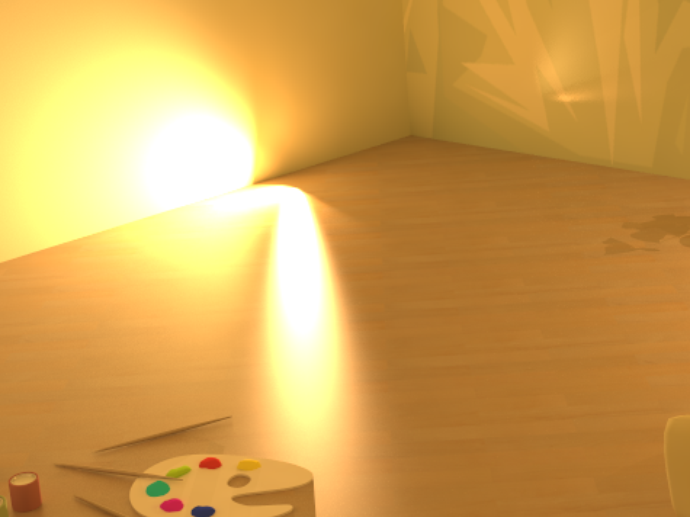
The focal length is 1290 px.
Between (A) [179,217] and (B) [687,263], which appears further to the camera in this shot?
(A) [179,217]

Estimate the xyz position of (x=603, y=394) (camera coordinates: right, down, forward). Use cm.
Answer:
(59, 31, 297)

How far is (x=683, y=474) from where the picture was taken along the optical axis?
1946mm

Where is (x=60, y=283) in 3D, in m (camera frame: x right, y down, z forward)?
(-0.87, 0.08, 3.97)

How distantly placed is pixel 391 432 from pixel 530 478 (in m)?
0.37

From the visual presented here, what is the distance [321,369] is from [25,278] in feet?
4.18

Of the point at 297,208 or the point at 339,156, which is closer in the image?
the point at 297,208

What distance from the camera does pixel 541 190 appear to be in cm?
454

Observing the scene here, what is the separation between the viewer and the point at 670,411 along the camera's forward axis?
286 centimetres

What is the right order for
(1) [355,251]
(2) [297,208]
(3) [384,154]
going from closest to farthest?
(1) [355,251]
(2) [297,208]
(3) [384,154]

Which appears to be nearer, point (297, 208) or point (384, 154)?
point (297, 208)

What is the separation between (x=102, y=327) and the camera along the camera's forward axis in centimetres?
360

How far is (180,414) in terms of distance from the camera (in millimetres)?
3031

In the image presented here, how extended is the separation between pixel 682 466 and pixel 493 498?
0.67 metres

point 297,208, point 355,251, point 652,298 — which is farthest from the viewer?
point 297,208

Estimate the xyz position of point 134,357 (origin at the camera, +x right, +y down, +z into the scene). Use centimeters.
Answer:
(-55, 26, 337)

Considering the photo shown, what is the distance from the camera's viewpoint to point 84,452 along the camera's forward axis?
114 inches

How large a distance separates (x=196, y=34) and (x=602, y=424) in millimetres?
2375

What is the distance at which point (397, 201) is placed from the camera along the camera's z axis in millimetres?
4554

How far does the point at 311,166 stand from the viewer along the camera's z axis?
5102 millimetres

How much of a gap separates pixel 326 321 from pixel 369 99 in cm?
194

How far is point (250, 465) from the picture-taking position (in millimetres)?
2744

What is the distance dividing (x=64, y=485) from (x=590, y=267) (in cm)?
171
